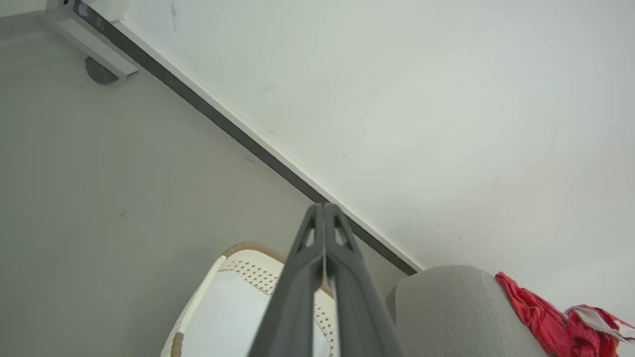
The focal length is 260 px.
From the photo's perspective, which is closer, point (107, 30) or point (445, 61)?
point (445, 61)

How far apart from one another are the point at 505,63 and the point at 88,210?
2.835 feet

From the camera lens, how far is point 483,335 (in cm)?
48.7

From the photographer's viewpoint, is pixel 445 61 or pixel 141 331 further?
pixel 445 61

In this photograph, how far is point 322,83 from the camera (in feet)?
2.142

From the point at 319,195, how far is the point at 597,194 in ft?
2.544

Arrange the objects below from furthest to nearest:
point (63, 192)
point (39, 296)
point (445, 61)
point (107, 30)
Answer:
point (107, 30)
point (445, 61)
point (63, 192)
point (39, 296)

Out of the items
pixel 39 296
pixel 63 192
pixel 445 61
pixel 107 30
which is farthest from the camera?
pixel 107 30

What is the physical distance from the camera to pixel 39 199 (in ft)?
1.310

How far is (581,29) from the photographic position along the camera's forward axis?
494mm

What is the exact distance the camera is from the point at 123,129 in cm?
56.6

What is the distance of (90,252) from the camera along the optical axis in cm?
40.6

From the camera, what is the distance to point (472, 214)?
79.2cm

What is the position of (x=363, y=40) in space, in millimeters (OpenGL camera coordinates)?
(101, 303, -583)

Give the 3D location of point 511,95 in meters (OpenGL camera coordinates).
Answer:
(0.441, 0.189, -0.588)

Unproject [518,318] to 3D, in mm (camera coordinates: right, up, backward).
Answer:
(430, -300, -526)

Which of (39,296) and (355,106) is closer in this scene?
(39,296)

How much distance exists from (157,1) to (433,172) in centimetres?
81.7

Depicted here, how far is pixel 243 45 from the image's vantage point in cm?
63.5

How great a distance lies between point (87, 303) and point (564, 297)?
1.423 m

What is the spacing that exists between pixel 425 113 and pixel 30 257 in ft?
2.610

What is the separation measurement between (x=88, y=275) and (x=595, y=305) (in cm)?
153.7

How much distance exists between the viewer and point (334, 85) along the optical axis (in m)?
0.650
